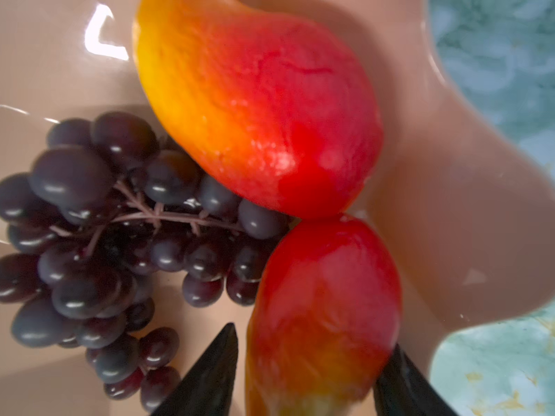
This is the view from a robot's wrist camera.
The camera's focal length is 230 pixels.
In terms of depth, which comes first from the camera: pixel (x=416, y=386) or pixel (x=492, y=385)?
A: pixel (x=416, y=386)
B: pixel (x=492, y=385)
A
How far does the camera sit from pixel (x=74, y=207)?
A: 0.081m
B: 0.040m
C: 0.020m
A
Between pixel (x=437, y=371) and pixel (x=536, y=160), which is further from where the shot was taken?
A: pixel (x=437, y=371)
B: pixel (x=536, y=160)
A
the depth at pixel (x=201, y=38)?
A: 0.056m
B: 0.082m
A
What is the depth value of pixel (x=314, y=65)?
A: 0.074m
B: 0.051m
B
